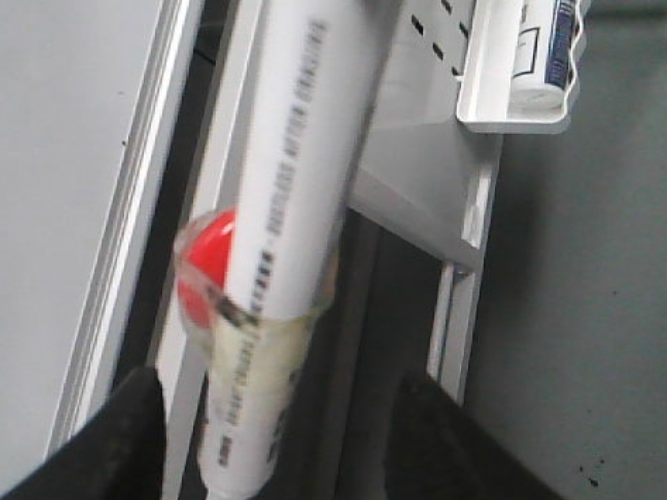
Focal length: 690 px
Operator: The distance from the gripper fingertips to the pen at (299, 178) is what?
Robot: 48 mm
